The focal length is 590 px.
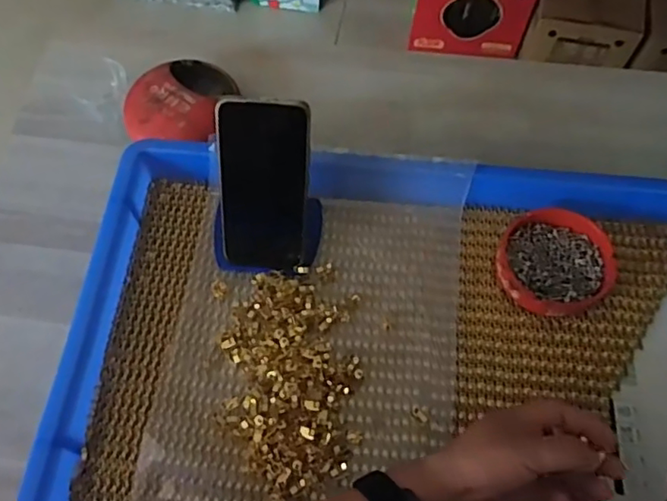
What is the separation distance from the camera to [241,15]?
186.3cm

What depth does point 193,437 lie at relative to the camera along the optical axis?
0.484 metres

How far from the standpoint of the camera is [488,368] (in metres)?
0.530

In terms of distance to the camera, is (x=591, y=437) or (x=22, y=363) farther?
(x=22, y=363)

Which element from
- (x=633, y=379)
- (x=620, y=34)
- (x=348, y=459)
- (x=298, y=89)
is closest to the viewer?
(x=348, y=459)

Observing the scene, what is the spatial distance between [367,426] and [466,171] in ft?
0.825

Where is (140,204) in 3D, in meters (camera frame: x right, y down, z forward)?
(-0.195, -0.045, 0.584)

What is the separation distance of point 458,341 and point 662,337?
18.4 cm

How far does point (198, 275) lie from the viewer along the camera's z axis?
1.840 ft

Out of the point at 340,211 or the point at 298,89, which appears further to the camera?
the point at 298,89

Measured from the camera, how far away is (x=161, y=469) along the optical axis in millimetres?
469

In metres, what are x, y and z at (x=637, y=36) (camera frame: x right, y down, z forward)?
(0.738, -0.519, 1.544)

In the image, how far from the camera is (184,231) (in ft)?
1.912

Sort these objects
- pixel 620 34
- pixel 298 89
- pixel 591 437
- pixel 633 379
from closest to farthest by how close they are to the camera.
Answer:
pixel 591 437
pixel 633 379
pixel 298 89
pixel 620 34

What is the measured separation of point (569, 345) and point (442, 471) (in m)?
0.209

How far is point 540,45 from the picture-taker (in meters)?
1.625

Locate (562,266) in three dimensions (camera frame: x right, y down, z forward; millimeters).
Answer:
(208, 17, 562)

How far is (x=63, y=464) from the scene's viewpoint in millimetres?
453

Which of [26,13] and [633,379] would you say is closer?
[633,379]

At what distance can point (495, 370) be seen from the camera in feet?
1.738

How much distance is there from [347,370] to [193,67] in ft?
1.281

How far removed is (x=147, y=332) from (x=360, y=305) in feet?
0.650

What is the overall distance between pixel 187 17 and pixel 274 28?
10.65 inches
